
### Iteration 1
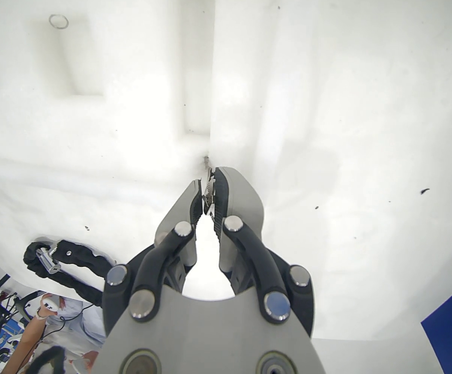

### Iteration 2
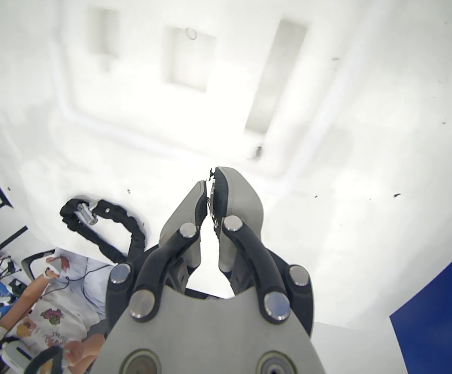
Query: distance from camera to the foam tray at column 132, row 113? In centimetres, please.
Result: 19.5
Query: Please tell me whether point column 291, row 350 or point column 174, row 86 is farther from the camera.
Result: point column 174, row 86
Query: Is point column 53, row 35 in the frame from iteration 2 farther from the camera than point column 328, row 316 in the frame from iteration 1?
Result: no
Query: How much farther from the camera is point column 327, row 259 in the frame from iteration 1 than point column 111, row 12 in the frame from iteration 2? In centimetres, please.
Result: 7.7
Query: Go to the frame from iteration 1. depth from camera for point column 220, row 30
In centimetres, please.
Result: 11.1
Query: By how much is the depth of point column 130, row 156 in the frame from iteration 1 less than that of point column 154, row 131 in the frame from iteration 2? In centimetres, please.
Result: 2.7
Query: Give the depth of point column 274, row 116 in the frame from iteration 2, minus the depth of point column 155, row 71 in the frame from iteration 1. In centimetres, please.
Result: 4.5
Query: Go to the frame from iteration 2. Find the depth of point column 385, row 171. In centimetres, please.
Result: 20.7
